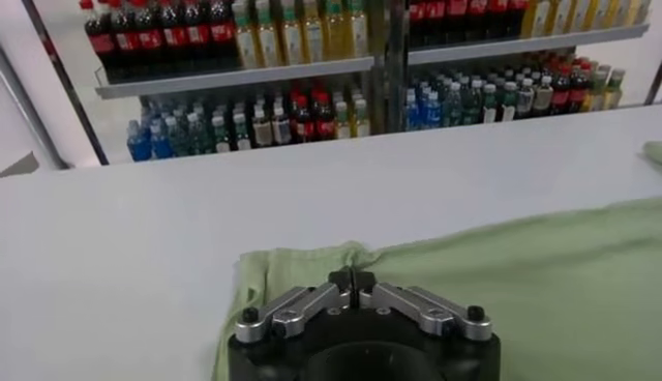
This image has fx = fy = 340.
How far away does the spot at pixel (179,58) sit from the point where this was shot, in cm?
Around 96.0 cm.
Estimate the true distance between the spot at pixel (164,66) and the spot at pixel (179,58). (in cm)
Around 4.9 cm.
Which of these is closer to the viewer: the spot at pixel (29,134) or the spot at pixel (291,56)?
The spot at pixel (291,56).
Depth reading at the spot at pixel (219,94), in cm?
Around 113.6 cm.
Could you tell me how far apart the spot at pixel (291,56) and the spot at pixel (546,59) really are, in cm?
Around 88.6 cm.
